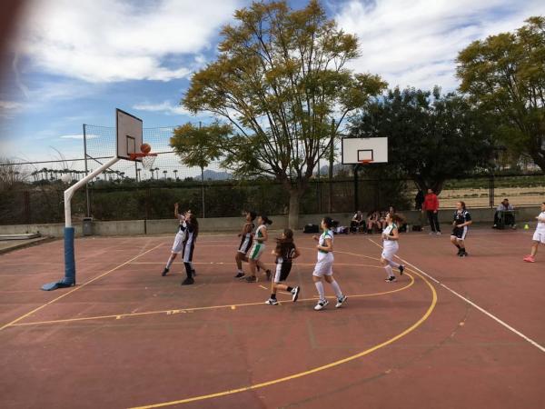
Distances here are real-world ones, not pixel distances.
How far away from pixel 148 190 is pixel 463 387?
2129cm

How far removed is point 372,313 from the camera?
7.98 meters

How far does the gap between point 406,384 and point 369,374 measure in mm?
466

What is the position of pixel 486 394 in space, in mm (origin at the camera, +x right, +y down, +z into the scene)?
(2288, 2025, 4812)

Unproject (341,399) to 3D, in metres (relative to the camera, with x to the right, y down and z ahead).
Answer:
(0.74, 2.07, 4.79)

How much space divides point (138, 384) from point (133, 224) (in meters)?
19.4

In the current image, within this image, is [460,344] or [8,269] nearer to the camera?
[460,344]

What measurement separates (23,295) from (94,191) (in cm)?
1515

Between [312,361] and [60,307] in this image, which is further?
[60,307]

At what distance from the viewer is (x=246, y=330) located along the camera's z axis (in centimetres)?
718

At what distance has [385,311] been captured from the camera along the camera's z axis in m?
8.07

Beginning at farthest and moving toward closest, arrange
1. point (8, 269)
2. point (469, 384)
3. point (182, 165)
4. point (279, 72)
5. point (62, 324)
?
point (182, 165) → point (279, 72) → point (8, 269) → point (62, 324) → point (469, 384)

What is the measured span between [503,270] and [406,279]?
2.81 meters

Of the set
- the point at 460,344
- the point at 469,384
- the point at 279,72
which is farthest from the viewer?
the point at 279,72

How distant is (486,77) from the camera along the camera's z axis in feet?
79.3

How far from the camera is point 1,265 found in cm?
1448

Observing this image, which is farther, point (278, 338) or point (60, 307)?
point (60, 307)

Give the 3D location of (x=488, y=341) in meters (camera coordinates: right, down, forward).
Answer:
(3.05, 1.93, 6.37)

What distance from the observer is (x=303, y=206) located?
24.8 m

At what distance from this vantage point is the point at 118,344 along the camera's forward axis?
21.9 ft

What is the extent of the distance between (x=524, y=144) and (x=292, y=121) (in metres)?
13.3

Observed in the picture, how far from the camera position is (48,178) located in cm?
2433

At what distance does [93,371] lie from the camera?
18.6ft
